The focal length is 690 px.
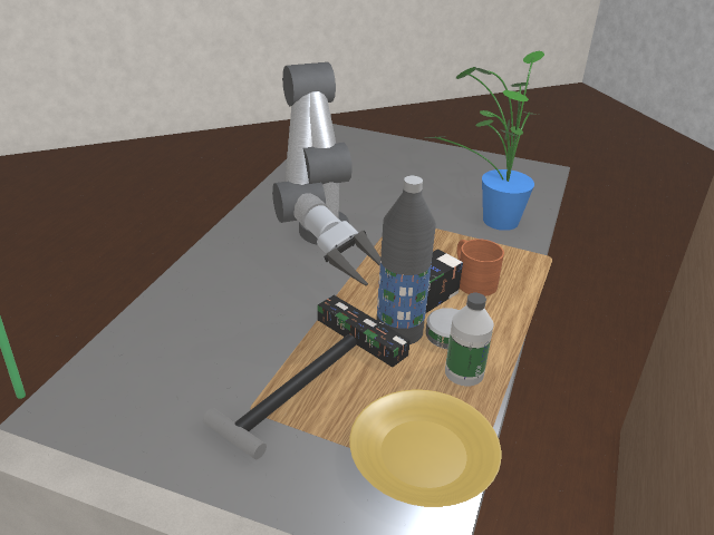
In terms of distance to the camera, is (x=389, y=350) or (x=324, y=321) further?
(x=324, y=321)

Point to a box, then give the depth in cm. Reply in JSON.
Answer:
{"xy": [364, 330], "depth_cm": 122.3}

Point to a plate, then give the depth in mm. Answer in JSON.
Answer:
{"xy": [425, 448], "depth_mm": 1051}

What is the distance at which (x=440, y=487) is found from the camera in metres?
0.99

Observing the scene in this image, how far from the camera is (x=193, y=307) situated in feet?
4.33

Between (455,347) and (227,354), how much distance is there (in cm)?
39.7

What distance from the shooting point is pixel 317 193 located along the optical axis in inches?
56.32

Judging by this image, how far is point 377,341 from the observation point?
1201mm

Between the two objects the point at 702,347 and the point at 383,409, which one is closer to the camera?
the point at 383,409

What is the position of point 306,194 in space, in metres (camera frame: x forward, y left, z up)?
(1.421, 0.104, 0.150)

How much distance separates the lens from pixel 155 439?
1051 mm

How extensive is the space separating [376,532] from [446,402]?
25.4 centimetres

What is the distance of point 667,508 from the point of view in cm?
142.4

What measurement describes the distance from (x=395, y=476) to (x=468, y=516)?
116 mm

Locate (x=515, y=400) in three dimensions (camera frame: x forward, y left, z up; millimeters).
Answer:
(2415, -553, -464)

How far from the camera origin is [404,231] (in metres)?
1.12

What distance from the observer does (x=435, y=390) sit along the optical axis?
116.0 centimetres

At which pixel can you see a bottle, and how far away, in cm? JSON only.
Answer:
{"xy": [469, 342], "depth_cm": 111.8}

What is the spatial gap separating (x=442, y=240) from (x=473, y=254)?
14.4 centimetres

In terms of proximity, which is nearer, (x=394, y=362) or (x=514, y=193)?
(x=394, y=362)
